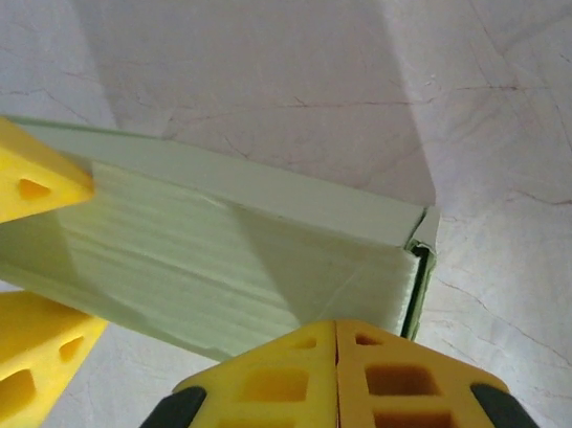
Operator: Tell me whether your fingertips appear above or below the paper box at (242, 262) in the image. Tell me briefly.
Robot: The fingertips appear below the paper box at (242, 262) in the image.
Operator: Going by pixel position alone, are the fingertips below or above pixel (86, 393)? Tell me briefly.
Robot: The fingertips appear above pixel (86, 393) in the 2D image.
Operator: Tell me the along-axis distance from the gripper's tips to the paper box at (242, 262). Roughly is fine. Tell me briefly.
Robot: 13 mm from the fingertips.
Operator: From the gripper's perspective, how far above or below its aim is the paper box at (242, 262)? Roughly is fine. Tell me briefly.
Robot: 13 mm up.
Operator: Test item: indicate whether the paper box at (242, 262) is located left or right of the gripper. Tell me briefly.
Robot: Going by the photo, left.
